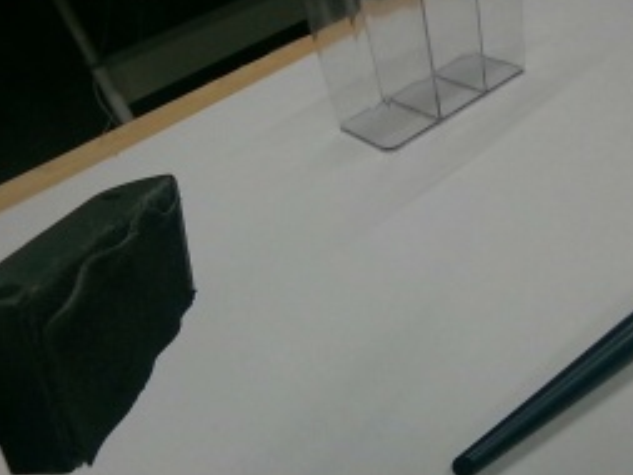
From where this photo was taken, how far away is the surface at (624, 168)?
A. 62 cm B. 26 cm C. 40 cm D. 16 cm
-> B
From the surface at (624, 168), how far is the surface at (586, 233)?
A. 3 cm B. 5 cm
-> B
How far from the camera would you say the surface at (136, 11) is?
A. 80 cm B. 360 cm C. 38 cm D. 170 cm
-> D
